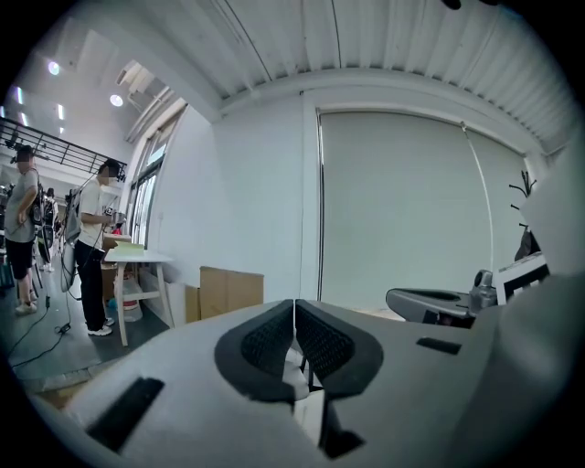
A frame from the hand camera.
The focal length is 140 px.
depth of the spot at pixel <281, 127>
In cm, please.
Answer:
approximately 101.5 cm
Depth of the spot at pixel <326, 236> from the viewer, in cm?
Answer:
approximately 104.3 cm
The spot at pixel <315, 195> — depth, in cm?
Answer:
approximately 86.6 cm
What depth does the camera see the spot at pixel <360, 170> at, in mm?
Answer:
approximately 1009 mm
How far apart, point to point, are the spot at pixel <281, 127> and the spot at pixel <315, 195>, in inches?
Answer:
approximately 28.8 in
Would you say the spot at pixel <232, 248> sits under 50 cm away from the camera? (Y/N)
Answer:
N
